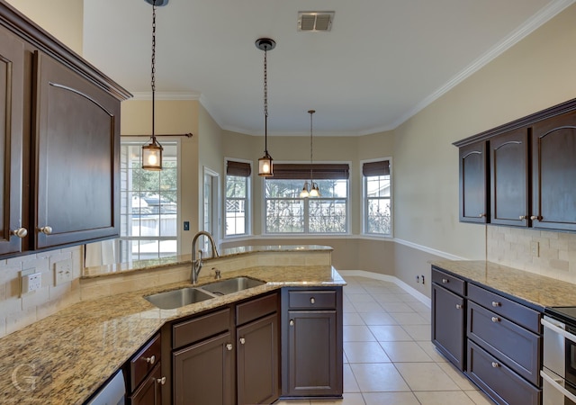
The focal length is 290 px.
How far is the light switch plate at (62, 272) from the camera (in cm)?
168.4
